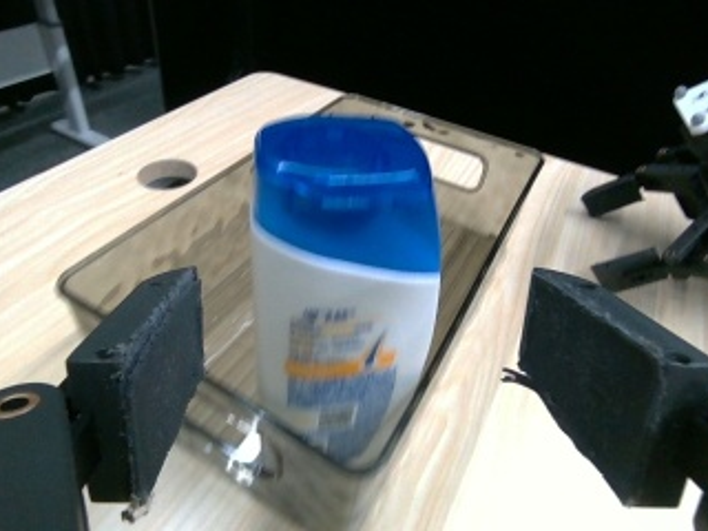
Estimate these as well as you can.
For the spot at x=640, y=293 versus the shampoo bottle at x=346, y=293, closer to the camera is the shampoo bottle at x=346, y=293.
From where the picture was taken, the spot at x=308, y=297 is about 13.6 cm away.
The depth of the spot at x=669, y=202 is 45.2 cm.
The actual distance between the shampoo bottle at x=346, y=293 and the spot at x=412, y=302 is close to 2.2 cm.
From the viewpoint of this photo, the spot at x=14, y=38 is 135.4 cm away.
